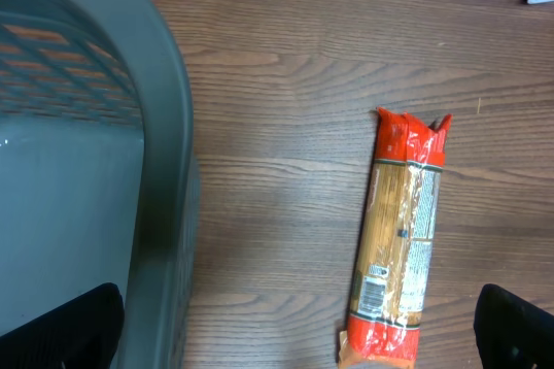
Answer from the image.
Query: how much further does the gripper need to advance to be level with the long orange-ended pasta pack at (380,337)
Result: approximately 19.2 centimeters
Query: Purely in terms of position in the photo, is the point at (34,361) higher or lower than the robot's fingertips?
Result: lower
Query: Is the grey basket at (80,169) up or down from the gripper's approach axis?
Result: down
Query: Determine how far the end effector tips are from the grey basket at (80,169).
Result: approximately 35.6 centimeters
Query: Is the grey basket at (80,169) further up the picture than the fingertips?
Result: yes
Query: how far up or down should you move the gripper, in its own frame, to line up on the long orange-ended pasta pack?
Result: 25.0 centimeters down
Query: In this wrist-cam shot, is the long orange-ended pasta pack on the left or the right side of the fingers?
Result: right
